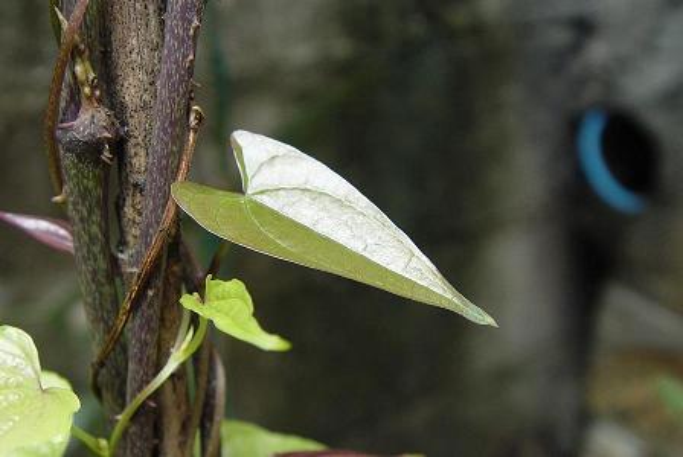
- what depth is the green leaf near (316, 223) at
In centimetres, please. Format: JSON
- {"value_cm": 33.4}
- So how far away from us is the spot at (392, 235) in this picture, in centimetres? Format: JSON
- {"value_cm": 33.0}
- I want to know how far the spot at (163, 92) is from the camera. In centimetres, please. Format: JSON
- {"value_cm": 34.6}
